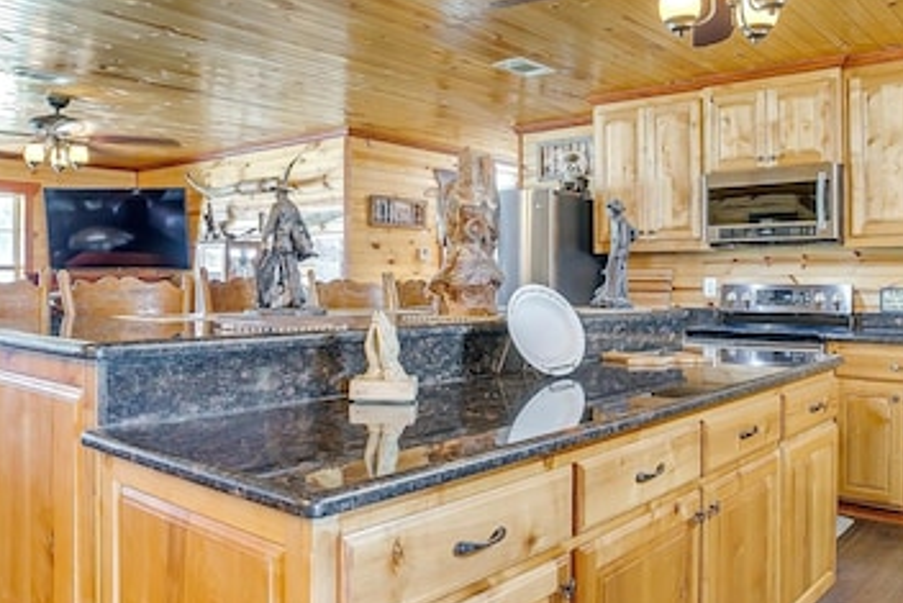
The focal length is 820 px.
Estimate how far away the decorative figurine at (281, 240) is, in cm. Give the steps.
Edge pixels: (283, 185), (265, 309)
True span ≈ 35.6 cm
Span in the image = √((283 - 265)² + (309 - 185)²) = 125 px
Distance = focal length · true span / span in the image = 820 · 35.6 / 125 = 233.5 cm
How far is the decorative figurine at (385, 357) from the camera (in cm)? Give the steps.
Edge pixels: (383, 310), (383, 404)
True span ≈ 20.8 cm
Span in the image = 404 - 310 = 94 px
Distance = focal length · true span / span in the image = 820 · 20.8 / 94 = 181.4 cm
